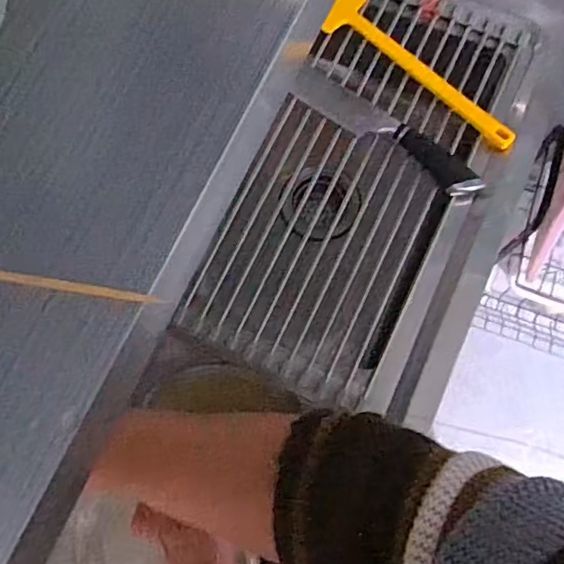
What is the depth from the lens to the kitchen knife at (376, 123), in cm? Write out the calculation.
Edges: (296, 75), (478, 191)
True size across the view ≈ 23.5 cm
Size in pixels = √((478 - 296)² + (191 - 75)²) = 216 px
Focal length ≈ 580 px
Distance = focal length · true size / size in pixels = 580 · 23.5 / 216 = 63.1 cm
